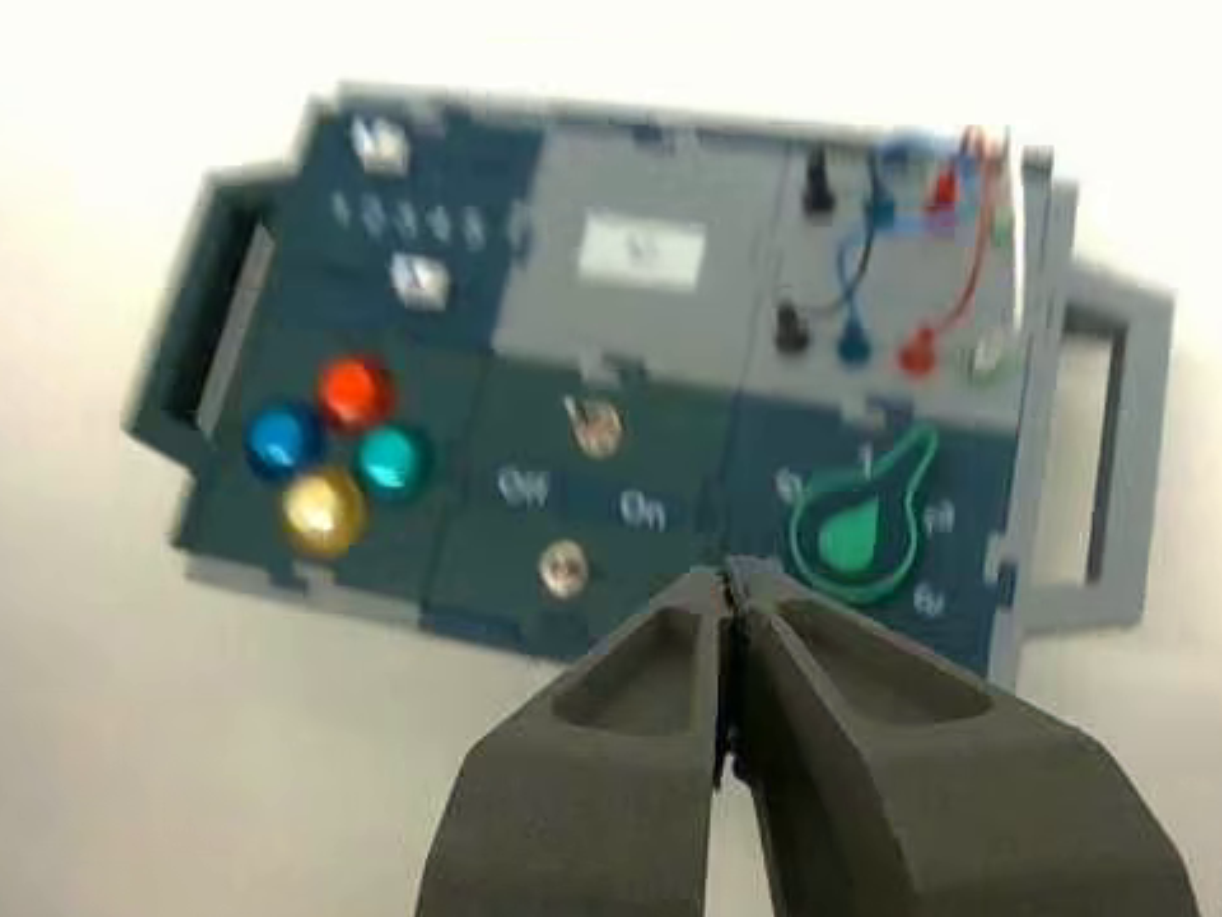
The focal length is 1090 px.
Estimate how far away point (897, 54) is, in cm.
52.9
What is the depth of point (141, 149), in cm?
58.8
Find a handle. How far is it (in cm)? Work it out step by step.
Position in the image: (238, 199)
Edges: (163, 455), (239, 180)
Apparent size = √((239 − 163)² + (455 − 180)²) = 285 px
Actual size ≈ 12.2 cm
Depth = focal length × actual size ÷ apparent size = 1090 × 12.2 ÷ 285 = 46.7 cm
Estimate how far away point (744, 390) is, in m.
0.401
